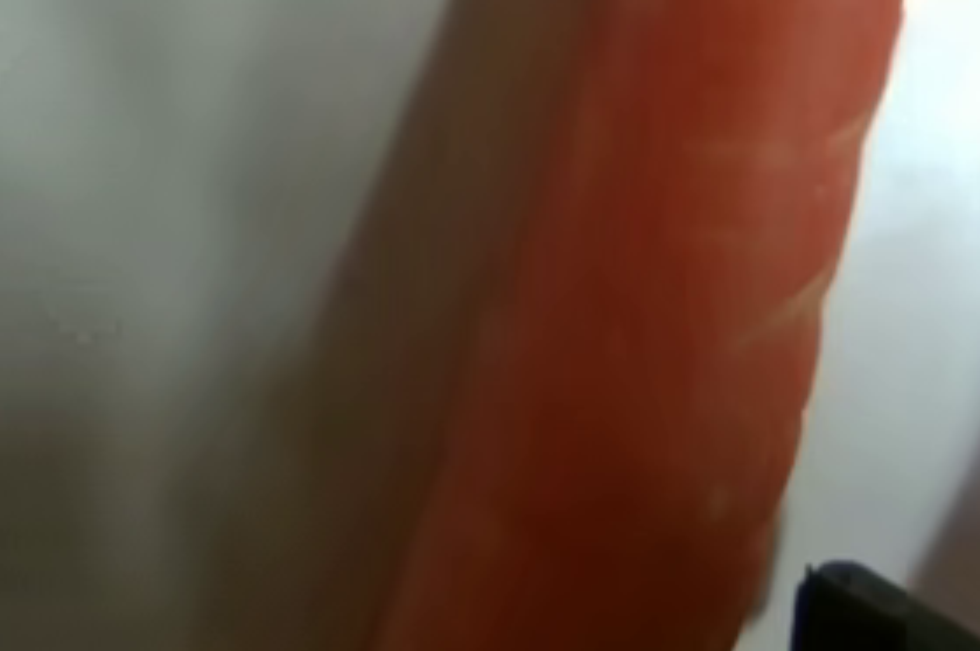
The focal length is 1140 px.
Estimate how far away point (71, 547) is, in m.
0.098
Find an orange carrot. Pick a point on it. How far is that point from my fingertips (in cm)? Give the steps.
Where the fingertips would meet: pixel (337, 605), depth: about 9.5 cm
Orange carrot: pixel (582, 565), depth: about 8.0 cm
Ahead = object depth - fingertip depth = 8.0 - 9.5 = -1.5 cm
Right of the fingertips: about 1.7 cm
Down from the fingertips: about -0.8 cm
Straight-line distance = sqrt(ahead^2 + right^2 + down^2) = sqrt((-1.5)^2 + 1.7^2 + (-0.8)^2) = 2.4 cm
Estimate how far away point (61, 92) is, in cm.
8.2
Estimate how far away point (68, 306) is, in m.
0.089
